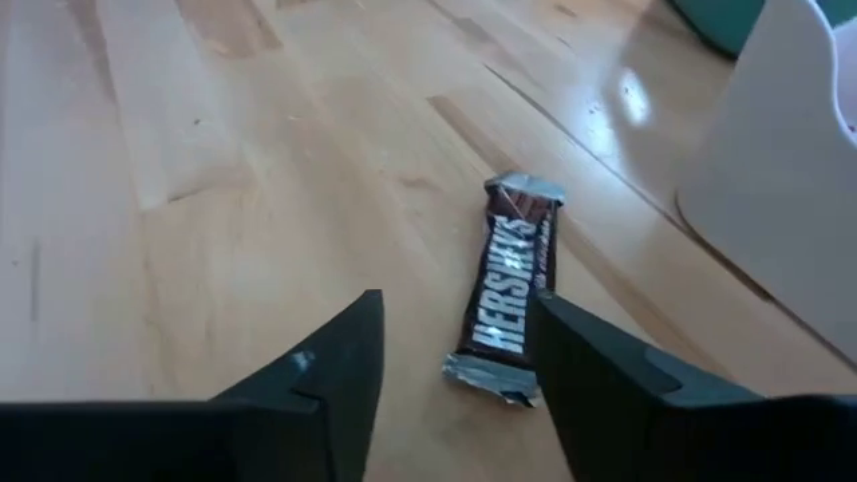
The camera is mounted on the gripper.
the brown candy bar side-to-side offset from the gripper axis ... 0.015 m right
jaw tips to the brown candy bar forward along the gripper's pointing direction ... 0.024 m
